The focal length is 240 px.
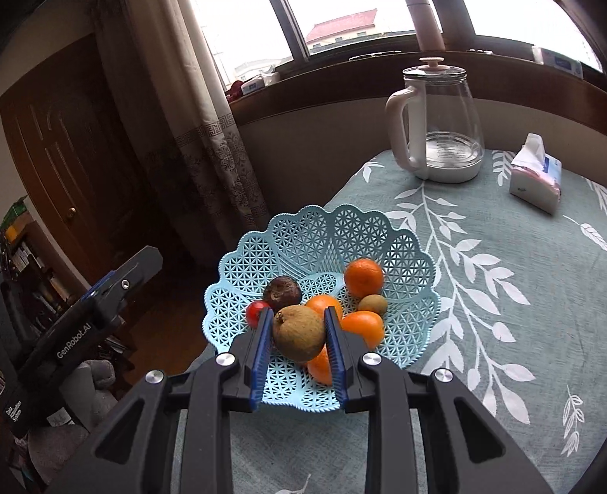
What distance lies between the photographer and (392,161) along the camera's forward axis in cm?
43.3

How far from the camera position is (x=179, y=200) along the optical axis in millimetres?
1257

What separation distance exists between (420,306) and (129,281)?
216mm

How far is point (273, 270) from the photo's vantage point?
27.6 centimetres

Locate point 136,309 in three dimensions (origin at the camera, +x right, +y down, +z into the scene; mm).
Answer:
(-1262, 463, 1448)

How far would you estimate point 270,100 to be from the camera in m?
0.712

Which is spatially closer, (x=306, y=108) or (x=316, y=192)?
(x=306, y=108)

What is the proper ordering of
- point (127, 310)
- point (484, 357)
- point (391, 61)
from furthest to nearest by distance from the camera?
point (127, 310) > point (391, 61) > point (484, 357)

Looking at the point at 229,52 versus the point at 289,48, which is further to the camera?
the point at 229,52

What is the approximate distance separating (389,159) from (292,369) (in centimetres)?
42.6

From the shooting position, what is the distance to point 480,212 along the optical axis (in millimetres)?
264

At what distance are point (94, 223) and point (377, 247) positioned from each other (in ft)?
5.466

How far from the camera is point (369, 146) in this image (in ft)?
2.087

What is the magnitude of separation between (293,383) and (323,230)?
0.173m

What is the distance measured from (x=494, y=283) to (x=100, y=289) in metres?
0.327

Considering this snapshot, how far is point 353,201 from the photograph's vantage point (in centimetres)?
35.8

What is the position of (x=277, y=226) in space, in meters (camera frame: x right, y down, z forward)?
(-0.031, -0.025, 0.280)

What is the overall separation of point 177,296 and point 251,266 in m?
1.555

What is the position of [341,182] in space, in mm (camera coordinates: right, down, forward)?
(129, -220, 791)

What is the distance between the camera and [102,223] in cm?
114.1

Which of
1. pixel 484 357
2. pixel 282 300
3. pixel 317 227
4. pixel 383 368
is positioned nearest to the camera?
pixel 383 368

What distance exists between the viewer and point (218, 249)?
1.439m

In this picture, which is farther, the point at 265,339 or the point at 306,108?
the point at 306,108
